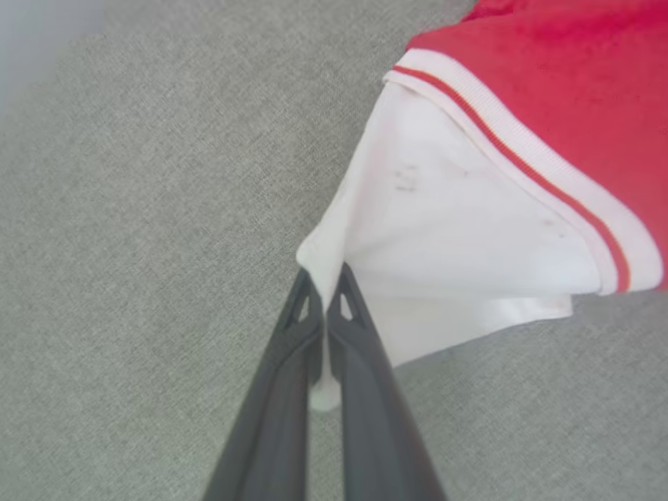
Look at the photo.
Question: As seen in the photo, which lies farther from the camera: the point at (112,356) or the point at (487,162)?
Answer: The point at (112,356).

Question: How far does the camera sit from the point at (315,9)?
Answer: 17.8 centimetres.

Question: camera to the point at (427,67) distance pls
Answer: 13.0 centimetres.

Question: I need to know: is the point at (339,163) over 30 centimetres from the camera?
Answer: No.

